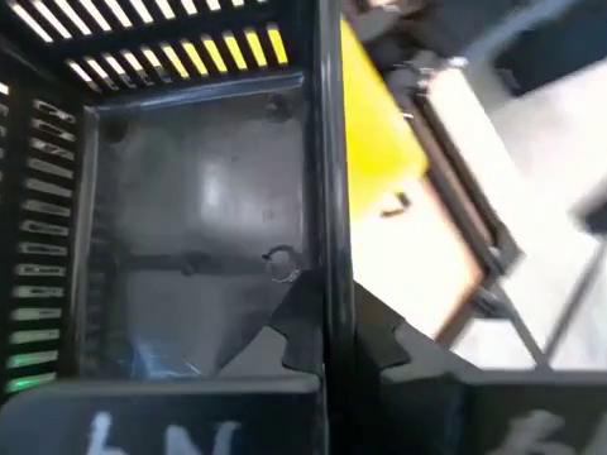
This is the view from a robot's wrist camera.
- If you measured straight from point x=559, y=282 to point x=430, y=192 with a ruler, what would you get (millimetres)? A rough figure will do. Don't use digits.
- two thousand sixty-five millimetres
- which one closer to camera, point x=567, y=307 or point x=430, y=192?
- point x=430, y=192
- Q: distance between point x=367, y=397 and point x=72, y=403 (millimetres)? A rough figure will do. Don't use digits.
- fifty-one millimetres
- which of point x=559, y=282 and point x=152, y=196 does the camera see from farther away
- point x=559, y=282
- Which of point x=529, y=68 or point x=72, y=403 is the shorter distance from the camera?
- point x=72, y=403
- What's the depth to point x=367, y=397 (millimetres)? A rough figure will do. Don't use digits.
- seventy-one millimetres
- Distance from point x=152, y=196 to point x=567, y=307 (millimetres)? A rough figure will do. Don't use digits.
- two thousand six hundred twenty-eight millimetres
